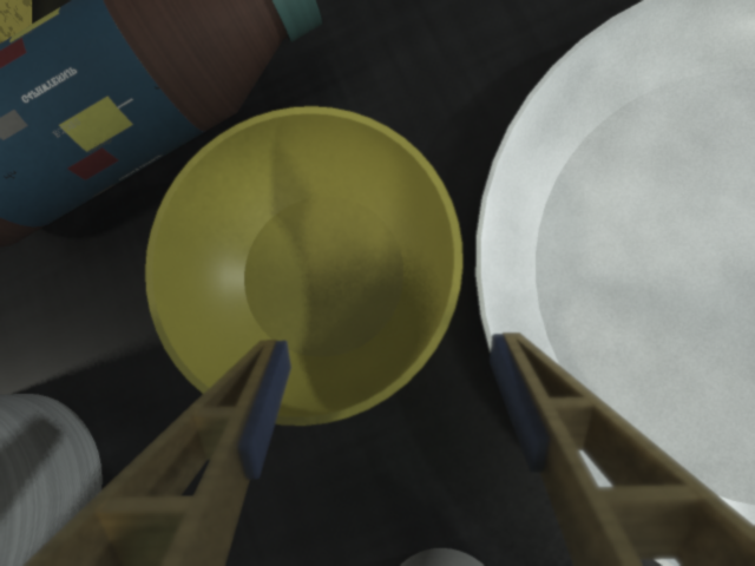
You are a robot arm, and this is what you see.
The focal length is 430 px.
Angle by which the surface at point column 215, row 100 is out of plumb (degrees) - 4°
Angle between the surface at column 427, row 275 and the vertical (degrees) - 38°
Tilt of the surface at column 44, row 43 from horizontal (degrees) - 2°
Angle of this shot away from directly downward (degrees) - 10°
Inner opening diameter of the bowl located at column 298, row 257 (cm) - 9.2 cm
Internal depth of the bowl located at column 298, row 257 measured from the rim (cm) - 3.1 cm
